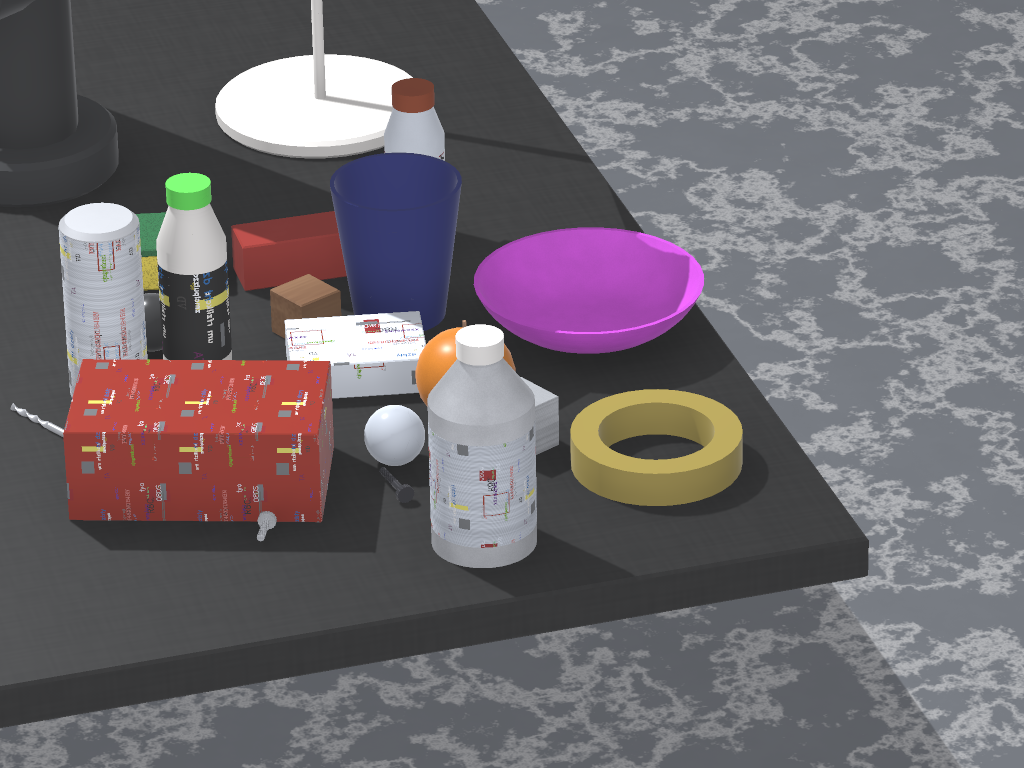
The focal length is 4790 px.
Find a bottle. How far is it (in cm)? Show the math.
Position in the image: (193, 274)
Opposite edges: (187, 173), (197, 359)
Span in pixels = sqrt((197 - 187)^2 + (359 - 173)^2) = 186 px
Real span ≈ 12.8 cm
Distance from the camera = focal length * real span / span in pixels = 4790 * 12.8 / 186 = 329.6 cm
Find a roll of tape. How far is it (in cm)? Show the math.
Position in the image: (656, 475)
Opposite edges: (571, 447), (742, 447)
Span in pixels = 742 - 571 = 171 px
Real span ≈ 11.1 cm
Distance from the camera = focal length * real span / span in pixels = 4790 * 11.1 / 171 = 310.9 cm
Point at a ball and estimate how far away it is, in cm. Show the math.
Position in the image: (394, 435)
Opposite edges: (373, 456), (415, 414)
Span in pixels = sqrt((415 - 373)^2 + (456 - 414)^2) = 59 px
Real span ≈ 3.9 cm
Distance from the camera = focal length * real span / span in pixels = 4790 * 3.9 / 59 = 316.6 cm
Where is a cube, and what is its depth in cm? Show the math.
Position in the image: (303, 301)
Opposite edges: (271, 316), (337, 289)
Span in pixels = sqrt((337 - 271)^2 + (316 - 289)^2) = 71 px
Real span ≈ 5.0 cm
Distance from the camera = focal length * real span / span in pixels = 4790 * 5.0 / 71 = 337.3 cm
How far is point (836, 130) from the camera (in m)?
5.14
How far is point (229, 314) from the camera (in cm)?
323.3
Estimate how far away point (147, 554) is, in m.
3.04
